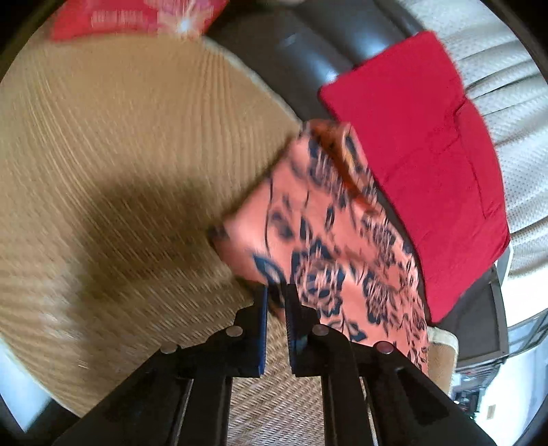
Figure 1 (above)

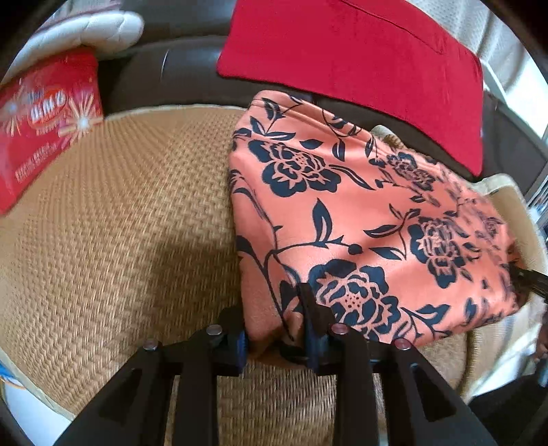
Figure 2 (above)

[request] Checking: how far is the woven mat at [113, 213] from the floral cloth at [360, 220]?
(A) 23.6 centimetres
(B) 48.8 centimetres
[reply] (A) 23.6 centimetres
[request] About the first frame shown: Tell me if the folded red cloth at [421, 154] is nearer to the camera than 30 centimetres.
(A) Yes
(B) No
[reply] (B) No
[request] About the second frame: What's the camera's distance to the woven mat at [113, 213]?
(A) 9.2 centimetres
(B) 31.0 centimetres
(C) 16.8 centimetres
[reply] (C) 16.8 centimetres
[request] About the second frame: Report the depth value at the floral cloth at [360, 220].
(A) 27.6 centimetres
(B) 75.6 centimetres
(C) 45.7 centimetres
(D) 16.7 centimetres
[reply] (D) 16.7 centimetres
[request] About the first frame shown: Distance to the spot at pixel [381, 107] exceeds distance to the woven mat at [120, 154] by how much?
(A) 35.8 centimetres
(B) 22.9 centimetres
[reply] (B) 22.9 centimetres
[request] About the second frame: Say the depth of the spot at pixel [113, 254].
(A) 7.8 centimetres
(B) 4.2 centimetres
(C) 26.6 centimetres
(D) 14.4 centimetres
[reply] (D) 14.4 centimetres
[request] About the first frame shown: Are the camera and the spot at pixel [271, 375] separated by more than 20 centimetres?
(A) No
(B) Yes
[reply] (A) No
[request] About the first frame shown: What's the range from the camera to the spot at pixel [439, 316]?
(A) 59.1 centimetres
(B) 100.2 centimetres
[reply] (A) 59.1 centimetres
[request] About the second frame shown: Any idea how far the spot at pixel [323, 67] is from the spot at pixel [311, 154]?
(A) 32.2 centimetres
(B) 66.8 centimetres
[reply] (A) 32.2 centimetres
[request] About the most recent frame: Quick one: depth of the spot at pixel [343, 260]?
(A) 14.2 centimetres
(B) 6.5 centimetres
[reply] (A) 14.2 centimetres
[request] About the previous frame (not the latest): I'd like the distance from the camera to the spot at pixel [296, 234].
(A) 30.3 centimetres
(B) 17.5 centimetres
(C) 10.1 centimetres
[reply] (B) 17.5 centimetres
